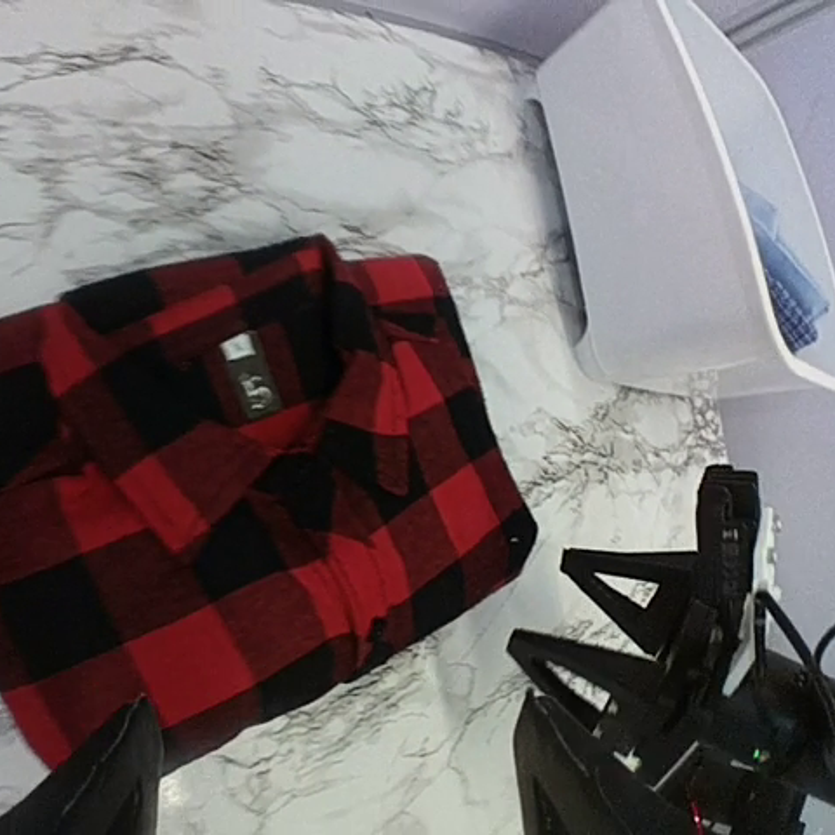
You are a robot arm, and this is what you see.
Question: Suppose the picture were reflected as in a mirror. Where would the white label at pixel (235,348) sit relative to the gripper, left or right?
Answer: Right

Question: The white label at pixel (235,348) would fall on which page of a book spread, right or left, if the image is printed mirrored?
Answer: Right

